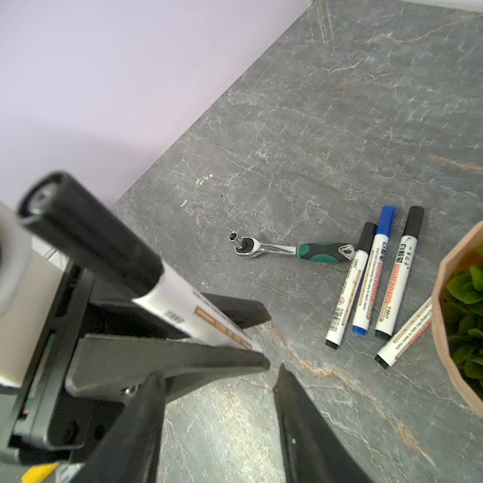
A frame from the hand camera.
Query: To reach the black cap near (415,215) from the image centre, should the gripper move away from or towards the image's left edge?
Result: Away from.
Query: If a wipe transition reveals the image starting from the right edge, is the gripper revealed before or after the blue cap near (388,212)?
Result: After.
